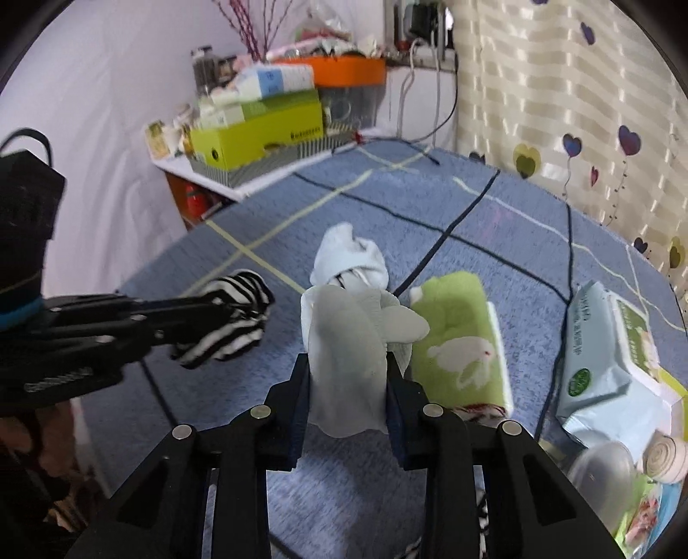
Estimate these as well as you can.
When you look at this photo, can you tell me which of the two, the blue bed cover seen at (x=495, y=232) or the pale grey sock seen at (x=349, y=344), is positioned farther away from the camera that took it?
The blue bed cover.

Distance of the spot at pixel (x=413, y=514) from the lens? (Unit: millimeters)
114 mm.

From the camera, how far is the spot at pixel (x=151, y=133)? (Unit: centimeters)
63.7 cm.

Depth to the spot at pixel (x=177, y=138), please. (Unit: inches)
25.3 in.

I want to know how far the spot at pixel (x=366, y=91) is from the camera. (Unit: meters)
0.554 m.

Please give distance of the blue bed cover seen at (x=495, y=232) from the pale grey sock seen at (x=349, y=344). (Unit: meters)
0.283 m.

